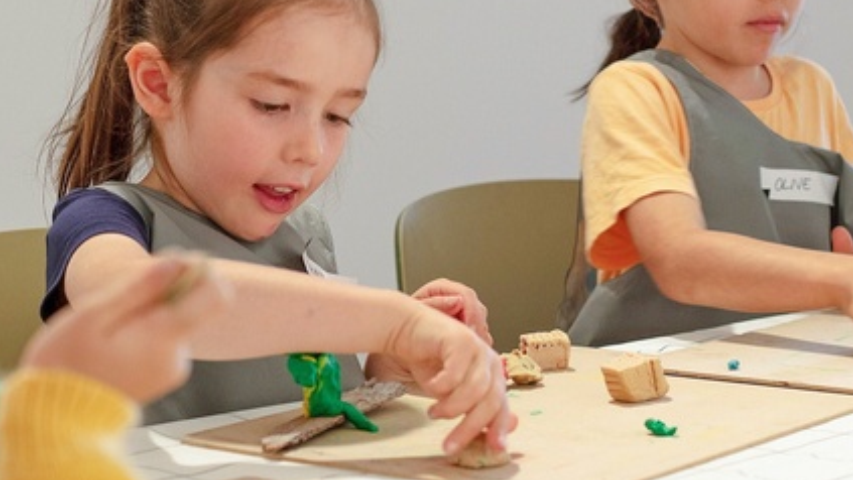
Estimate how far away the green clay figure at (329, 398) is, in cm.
118.5
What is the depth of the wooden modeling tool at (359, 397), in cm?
118.0
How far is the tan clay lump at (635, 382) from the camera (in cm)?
122.4
